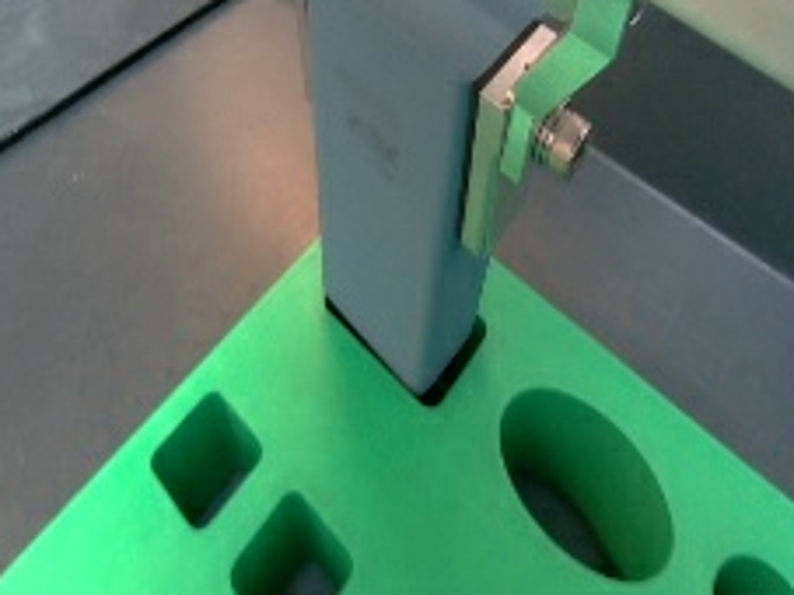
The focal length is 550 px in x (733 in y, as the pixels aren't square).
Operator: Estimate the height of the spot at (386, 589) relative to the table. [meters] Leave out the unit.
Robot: 0.050
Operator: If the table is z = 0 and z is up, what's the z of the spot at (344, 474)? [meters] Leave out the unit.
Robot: 0.050
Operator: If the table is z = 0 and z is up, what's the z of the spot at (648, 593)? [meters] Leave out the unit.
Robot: 0.050
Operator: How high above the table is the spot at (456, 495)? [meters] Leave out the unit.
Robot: 0.050
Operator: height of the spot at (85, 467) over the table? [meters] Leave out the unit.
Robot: 0.000
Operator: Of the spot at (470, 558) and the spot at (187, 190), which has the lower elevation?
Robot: spot at (187, 190)
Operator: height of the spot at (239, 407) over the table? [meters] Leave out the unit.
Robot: 0.050
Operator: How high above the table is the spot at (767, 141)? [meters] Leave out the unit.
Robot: 0.046
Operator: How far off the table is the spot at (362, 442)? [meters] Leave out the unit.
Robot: 0.050
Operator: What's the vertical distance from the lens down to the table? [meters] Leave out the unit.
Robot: 0.213
